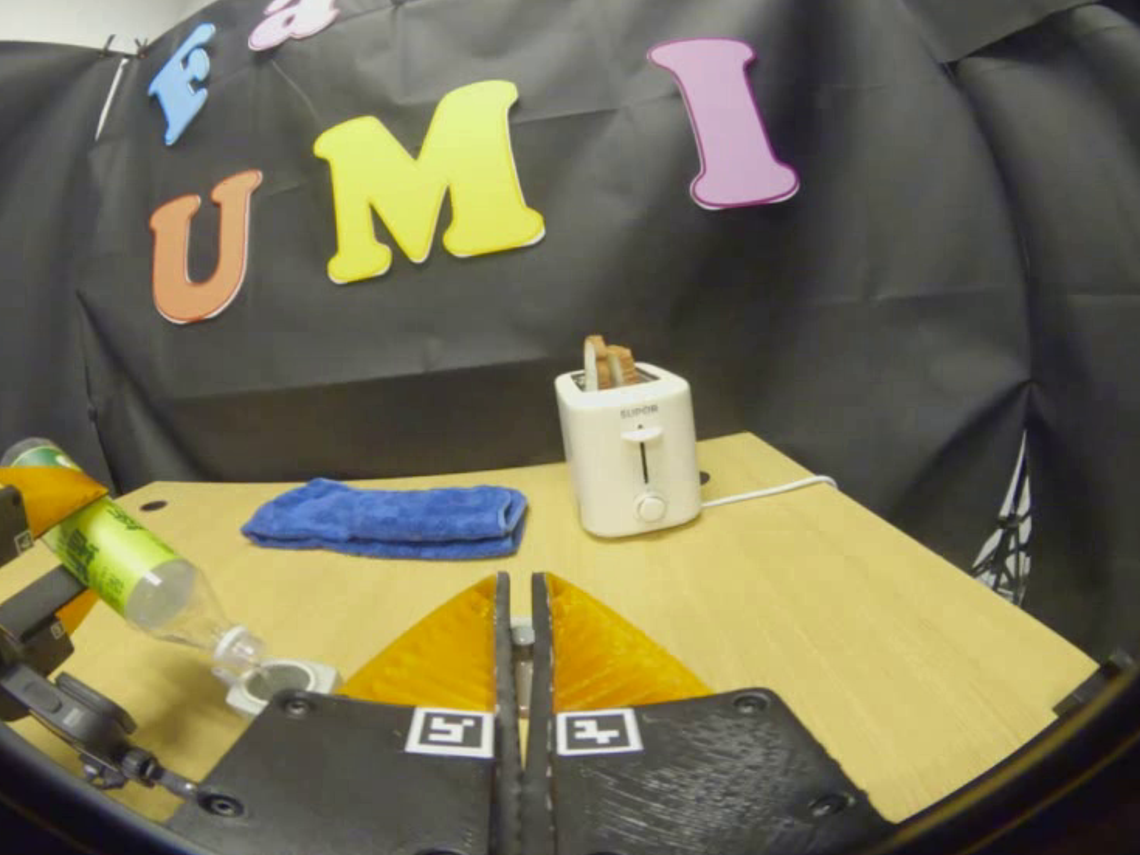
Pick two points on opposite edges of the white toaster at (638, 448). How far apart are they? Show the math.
Real span ≈ 12.0 cm
Edges: (567, 457), (693, 442)
Span in the image = √((693 - 567)² + (457 - 442)²) = 127 px
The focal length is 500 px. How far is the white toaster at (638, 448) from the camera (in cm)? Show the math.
Distance from the camera = focal length · real span / span in the image = 500 · 12.0 / 127 = 47.2 cm
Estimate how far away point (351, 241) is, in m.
0.730
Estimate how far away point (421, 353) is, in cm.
70.4
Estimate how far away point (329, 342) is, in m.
0.727
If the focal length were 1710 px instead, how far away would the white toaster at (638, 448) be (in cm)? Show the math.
Distance from the camera = focal length · real span / span in the image = 1710 · 12.0 / 127 = 161.6 cm
